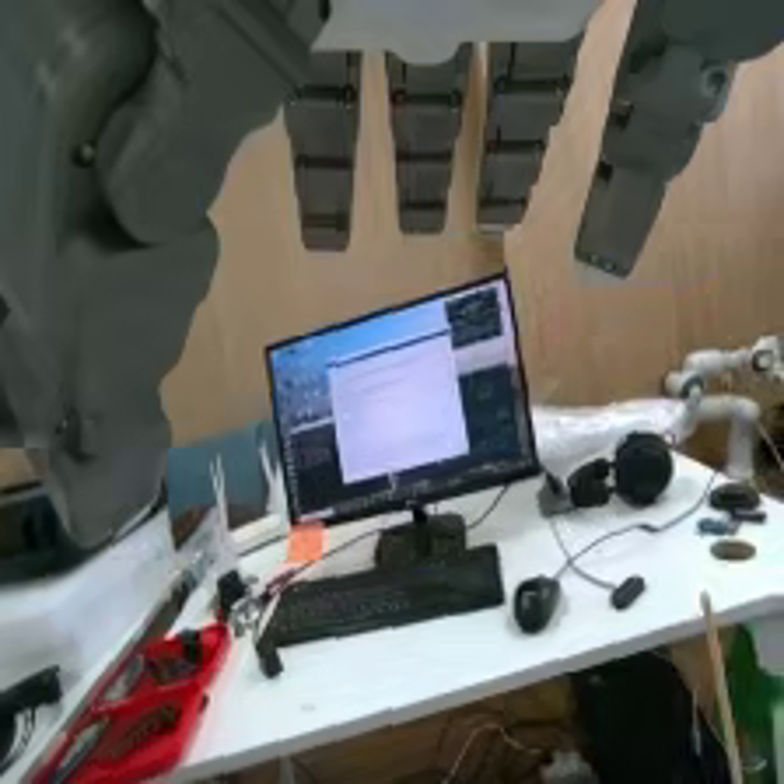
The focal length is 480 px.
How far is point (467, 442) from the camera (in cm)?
99.6
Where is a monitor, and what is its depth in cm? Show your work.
Location: (407, 400)
Edge pixels: (278, 436), (523, 375)
Span in the image = √((523 − 278)² + (436 − 375)²) = 252 px
Real span ≈ 53.3 cm
Depth = focal length × real span / span in the image = 480 × 53.3 / 252 = 101.5 cm
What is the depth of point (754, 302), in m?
2.535
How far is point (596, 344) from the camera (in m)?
2.499
